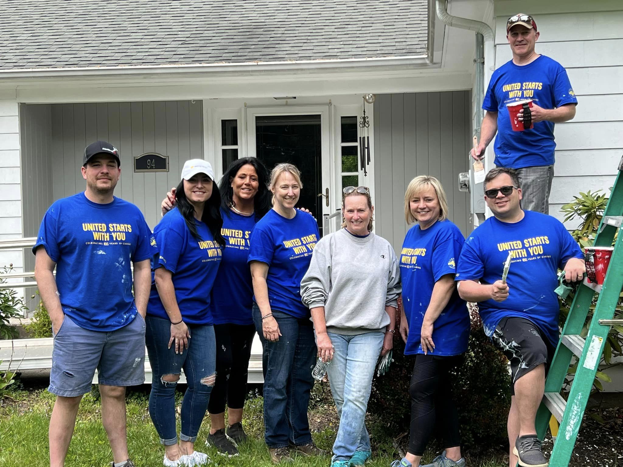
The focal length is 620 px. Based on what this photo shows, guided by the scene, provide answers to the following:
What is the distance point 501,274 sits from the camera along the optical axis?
3.07m

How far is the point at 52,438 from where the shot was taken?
10.6 ft

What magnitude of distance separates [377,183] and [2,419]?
194 inches

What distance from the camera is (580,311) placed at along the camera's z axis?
10.0ft

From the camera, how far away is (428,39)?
6.05 m

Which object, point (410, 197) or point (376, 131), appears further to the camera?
point (376, 131)

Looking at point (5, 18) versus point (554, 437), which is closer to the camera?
point (554, 437)

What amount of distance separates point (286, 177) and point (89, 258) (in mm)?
1194

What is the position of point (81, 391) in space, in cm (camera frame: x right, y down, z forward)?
(-118, 81, 321)

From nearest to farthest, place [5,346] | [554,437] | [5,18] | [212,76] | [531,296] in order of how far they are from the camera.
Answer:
1. [531,296]
2. [554,437]
3. [5,346]
4. [212,76]
5. [5,18]

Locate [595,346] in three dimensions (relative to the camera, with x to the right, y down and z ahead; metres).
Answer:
(1.25, 0.50, 2.74)

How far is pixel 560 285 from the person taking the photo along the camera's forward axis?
10.0ft

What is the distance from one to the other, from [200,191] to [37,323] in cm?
373

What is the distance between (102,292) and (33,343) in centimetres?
288

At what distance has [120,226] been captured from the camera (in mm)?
3293

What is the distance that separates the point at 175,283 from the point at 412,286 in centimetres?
134

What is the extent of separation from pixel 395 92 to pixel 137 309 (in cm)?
483

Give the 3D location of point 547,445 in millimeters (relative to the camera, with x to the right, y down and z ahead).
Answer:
(1509, 1357, 4000)

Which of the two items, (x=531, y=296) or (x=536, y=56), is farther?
(x=536, y=56)

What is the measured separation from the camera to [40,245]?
315cm

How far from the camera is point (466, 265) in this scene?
313 cm

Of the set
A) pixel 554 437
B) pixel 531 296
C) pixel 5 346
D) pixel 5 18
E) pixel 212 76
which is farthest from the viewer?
pixel 5 18

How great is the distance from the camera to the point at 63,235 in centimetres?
314
